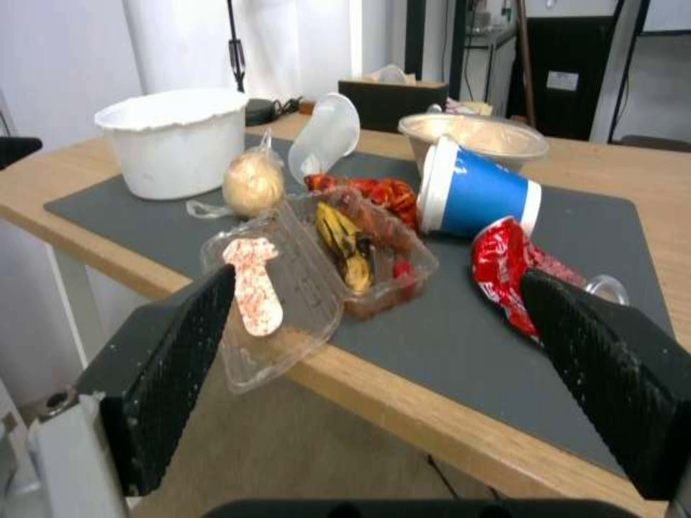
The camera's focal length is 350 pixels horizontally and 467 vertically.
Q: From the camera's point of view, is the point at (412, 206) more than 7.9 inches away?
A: Yep.
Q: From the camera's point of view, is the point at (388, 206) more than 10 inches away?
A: Yep.
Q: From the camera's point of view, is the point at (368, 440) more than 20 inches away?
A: Yep.
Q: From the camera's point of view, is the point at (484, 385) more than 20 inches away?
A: Nope.
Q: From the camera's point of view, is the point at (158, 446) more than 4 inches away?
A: Nope.
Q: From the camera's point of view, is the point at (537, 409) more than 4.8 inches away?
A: Yep.
